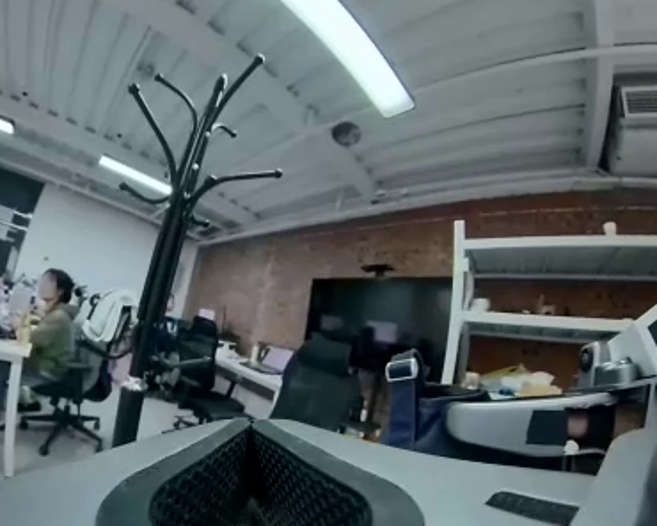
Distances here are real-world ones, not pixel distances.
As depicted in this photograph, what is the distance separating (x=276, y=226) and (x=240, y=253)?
82.5 cm

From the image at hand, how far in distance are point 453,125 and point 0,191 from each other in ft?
18.77

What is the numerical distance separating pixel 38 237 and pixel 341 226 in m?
4.39

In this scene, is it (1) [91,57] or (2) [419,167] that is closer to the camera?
(1) [91,57]

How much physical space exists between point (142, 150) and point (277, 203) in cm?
192.8

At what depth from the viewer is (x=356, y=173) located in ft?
8.93

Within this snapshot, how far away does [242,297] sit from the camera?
3.67 meters

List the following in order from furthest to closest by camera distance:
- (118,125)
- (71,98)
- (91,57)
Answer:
(118,125)
(71,98)
(91,57)

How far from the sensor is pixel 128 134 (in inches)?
90.98

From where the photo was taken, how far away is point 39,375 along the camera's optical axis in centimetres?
92.7

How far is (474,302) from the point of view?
171.7 cm

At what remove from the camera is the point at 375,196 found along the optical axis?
2957 mm

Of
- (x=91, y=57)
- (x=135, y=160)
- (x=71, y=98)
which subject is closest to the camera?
(x=91, y=57)

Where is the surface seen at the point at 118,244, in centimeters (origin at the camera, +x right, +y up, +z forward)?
(-339.1, 38.8, 351.9)

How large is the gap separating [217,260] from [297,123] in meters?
3.02

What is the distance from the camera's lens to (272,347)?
283.6 centimetres

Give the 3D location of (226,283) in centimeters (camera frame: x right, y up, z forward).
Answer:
(-157.5, -31.0, 397.6)

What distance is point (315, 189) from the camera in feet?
10.88

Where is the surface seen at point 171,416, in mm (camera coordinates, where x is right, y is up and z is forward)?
(-1571, -1643, 2214)

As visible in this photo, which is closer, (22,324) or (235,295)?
(22,324)

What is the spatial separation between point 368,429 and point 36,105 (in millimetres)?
4435

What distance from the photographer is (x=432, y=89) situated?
5.257ft

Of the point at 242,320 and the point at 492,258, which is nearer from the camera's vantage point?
the point at 492,258
